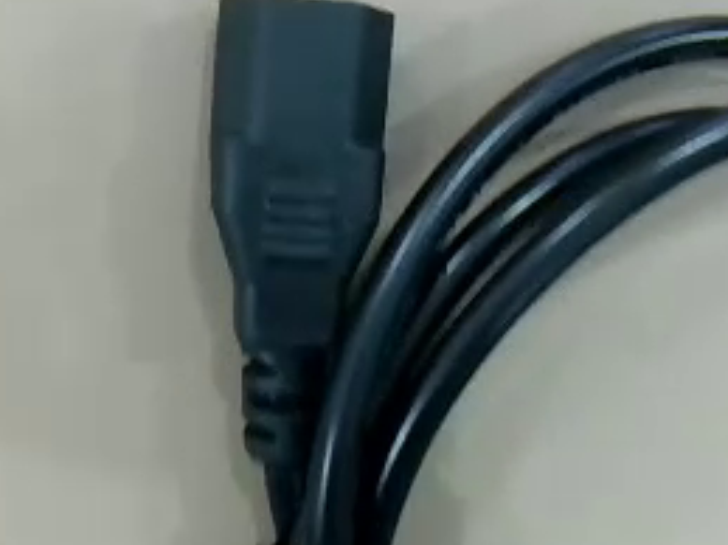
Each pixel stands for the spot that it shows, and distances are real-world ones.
the spot at (319, 318) / the spot at (386, 169) distance:
2.1 centimetres
the spot at (319, 318)/the spot at (661, 543) closer to camera:
the spot at (319, 318)
farther from camera (the spot at (484, 481) vs the spot at (386, 169)):
the spot at (484, 481)
